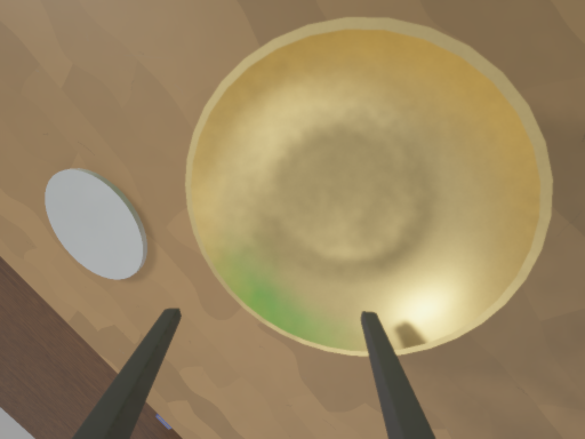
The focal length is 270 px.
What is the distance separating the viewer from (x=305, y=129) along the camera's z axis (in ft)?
0.41

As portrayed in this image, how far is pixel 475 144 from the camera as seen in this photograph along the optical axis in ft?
0.32

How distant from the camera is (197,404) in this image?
0.25m

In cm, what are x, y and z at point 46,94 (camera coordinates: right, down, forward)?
(-15.0, -7.6, 16.6)

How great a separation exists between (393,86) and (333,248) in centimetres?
8.0

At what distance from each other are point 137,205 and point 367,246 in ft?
0.48

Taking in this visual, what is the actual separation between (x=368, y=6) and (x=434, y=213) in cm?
8.8

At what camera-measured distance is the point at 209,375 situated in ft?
0.75

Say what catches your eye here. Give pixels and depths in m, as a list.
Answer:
- coaster (96, 223): 0.191 m
- bowl (368, 184): 0.126 m

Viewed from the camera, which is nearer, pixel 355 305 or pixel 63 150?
pixel 355 305

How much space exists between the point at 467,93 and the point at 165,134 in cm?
14.3

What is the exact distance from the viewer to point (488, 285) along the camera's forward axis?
4.16 inches

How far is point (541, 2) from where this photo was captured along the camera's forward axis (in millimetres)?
91

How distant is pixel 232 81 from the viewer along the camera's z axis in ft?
0.33

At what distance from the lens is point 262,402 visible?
0.22 m

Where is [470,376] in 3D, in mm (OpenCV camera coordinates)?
(101, 90, 155)

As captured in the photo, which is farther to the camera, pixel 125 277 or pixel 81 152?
pixel 125 277

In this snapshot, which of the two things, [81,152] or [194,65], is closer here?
[194,65]
